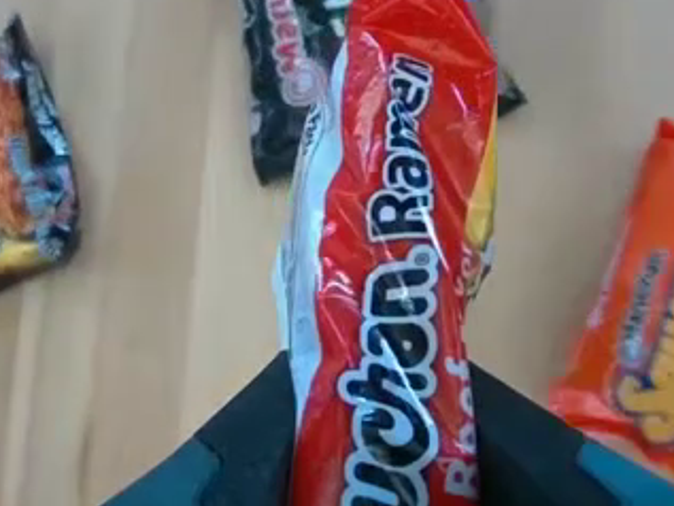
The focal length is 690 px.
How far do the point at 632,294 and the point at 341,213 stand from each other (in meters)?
0.257

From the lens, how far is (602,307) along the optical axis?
31.4 centimetres

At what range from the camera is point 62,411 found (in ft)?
1.185

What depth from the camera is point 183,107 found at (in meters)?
0.353

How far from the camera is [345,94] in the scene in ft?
0.332

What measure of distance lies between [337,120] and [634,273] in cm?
25.3

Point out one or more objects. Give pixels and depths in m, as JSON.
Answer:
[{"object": "red ramen packet", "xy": [390, 292], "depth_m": 0.085}]

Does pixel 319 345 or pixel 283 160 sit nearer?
pixel 319 345

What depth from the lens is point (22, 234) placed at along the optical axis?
1.080 ft

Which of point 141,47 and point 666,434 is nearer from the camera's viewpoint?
point 666,434

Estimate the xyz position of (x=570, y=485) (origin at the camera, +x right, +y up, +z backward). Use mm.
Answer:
(22, -22, -65)

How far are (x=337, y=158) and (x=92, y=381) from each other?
12.08 inches

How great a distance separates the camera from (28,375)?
36.5cm

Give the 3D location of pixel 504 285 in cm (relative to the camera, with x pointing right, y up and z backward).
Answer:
(7.9, -1.6, -33.2)

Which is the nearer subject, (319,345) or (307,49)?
(319,345)

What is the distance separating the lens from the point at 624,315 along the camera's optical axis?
0.311m

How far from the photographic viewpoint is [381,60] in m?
0.103

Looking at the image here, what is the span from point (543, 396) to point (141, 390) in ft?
0.662
